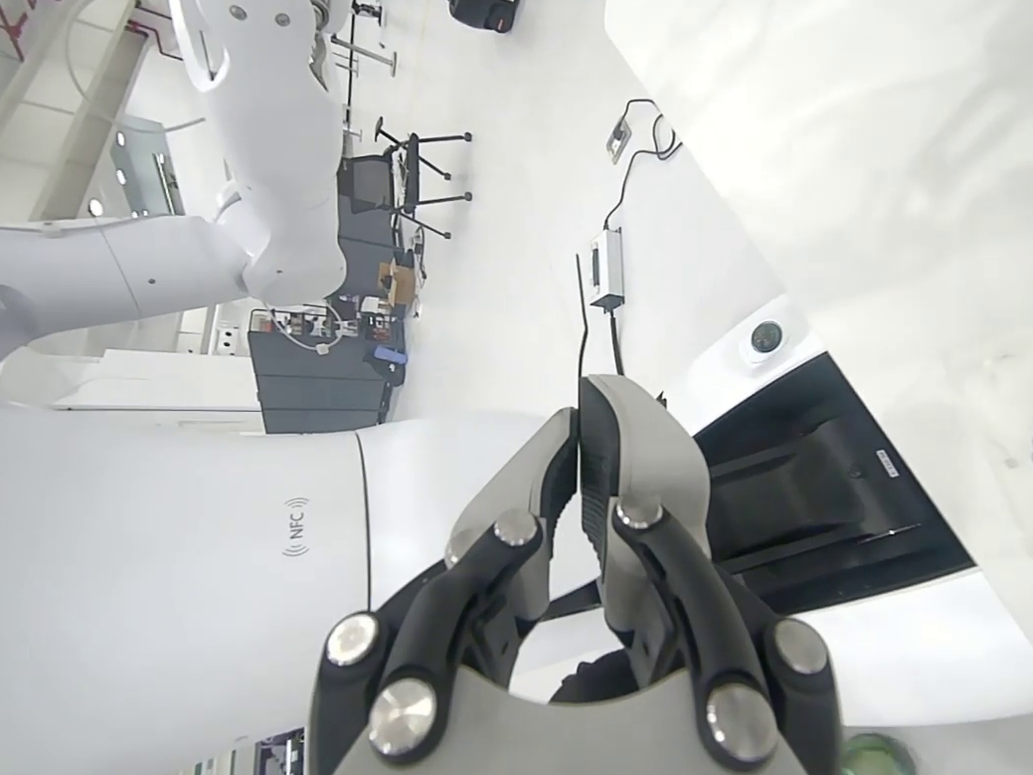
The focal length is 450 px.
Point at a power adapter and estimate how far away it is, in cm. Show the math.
Location: (604, 267)
Edges: (607, 229), (607, 312)
Apparent size = 312 - 229 = 83 px
Real size ≈ 29.3 cm
Depth = focal length * real size / apparent size = 450 * 29.3 / 83 = 158.9 cm
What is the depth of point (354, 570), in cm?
29.2
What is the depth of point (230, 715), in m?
0.27
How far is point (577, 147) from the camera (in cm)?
186.6
